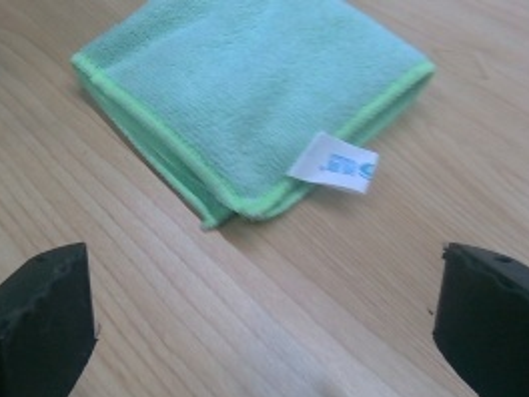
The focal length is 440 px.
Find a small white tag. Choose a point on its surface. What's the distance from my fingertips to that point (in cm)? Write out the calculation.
Where the fingertips would meet: pixel (260, 265), depth ≈ 11.2 cm
Small white tag: pixel (333, 165), depth ≈ 18.1 cm
Ahead = object depth - fingertip depth = 18.1 - 11.2 = 6.9 cm
Right of the fingertips ≈ 3.6 cm
Down from the fingertips ≈ -3.8 cm
Straight-line distance = √(ahead² + right² + down²) = √(6.9² + 3.6² + (-3.8)²) = 8.7 cm
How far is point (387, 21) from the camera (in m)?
0.249
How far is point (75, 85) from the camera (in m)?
0.226
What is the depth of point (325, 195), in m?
0.187
